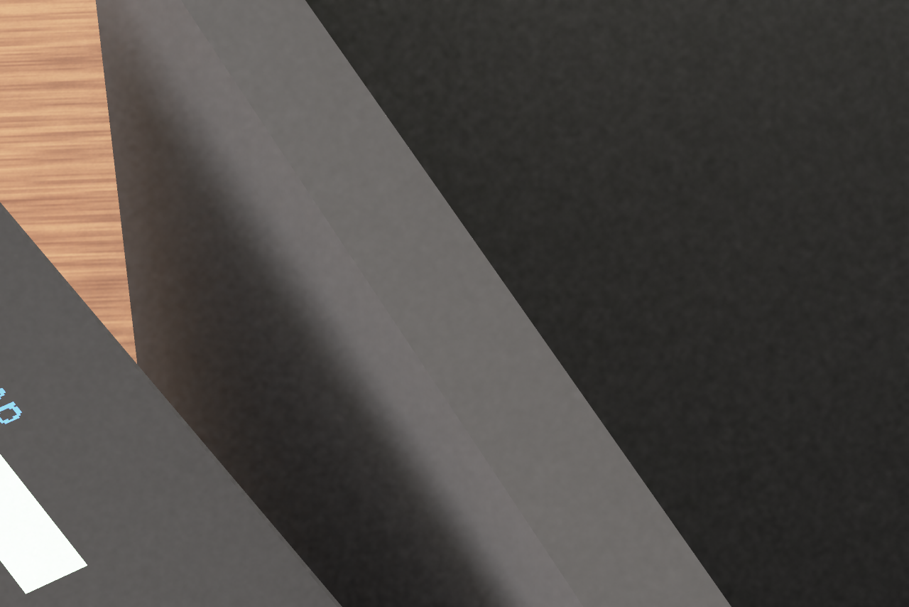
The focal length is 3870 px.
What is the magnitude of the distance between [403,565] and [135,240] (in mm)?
98

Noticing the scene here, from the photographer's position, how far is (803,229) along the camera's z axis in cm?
59.2

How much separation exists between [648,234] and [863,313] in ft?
0.164

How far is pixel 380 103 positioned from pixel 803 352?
104mm

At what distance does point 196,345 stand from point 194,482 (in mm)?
96

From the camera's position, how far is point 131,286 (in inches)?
21.91

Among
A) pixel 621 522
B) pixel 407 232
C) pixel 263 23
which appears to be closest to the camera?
pixel 621 522

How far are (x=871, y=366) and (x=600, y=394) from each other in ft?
0.165

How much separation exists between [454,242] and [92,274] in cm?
33.4

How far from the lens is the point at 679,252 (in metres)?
0.583

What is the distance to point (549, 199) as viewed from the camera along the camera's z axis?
1.850 ft

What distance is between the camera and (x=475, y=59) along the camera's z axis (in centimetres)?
54.0

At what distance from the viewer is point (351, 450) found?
47.1cm

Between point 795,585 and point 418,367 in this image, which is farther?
point 795,585

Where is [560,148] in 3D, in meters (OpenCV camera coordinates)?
(0.015, -0.022, 0.558)

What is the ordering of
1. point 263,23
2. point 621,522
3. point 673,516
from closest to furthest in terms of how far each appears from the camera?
point 621,522 < point 263,23 < point 673,516

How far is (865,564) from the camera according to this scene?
2.137ft

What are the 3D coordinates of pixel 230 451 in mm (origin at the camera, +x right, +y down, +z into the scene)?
(-31, 20, 531)

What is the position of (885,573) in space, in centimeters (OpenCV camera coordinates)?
(7.3, 4.6, 65.6)

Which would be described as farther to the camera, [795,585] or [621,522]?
[795,585]

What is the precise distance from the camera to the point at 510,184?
55.9cm

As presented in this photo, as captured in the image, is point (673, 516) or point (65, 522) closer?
point (65, 522)

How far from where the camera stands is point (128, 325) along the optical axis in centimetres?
76.1
